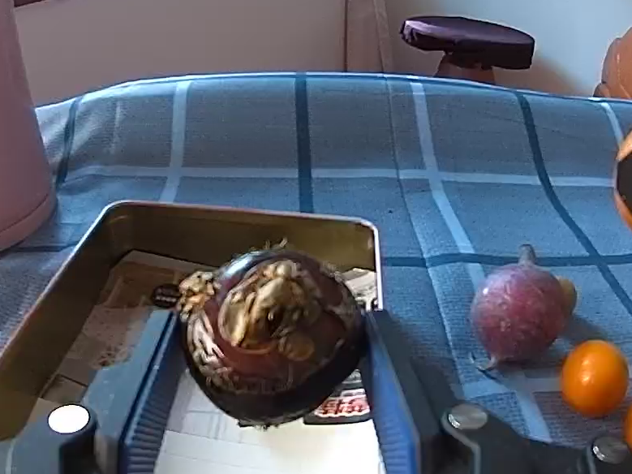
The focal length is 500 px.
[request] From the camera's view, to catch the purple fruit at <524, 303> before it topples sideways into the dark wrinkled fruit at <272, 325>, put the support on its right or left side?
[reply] left
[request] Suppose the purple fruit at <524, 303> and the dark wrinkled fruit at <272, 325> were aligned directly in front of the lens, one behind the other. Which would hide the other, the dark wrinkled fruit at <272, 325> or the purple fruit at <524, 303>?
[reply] the dark wrinkled fruit
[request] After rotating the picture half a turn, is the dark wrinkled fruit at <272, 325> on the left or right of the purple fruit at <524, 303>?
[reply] right
